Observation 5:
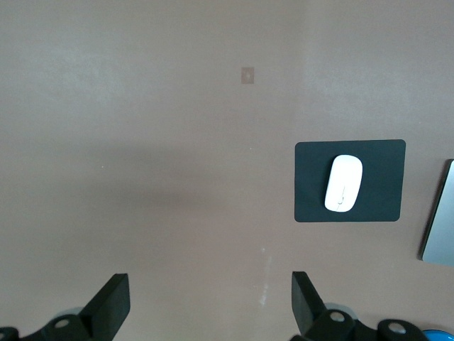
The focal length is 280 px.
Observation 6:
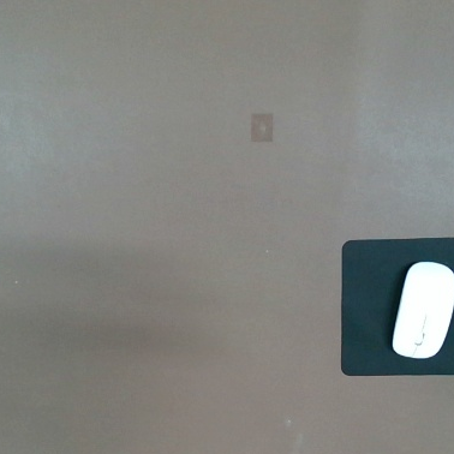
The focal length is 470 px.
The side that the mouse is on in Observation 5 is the right.
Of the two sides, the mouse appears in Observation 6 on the right.
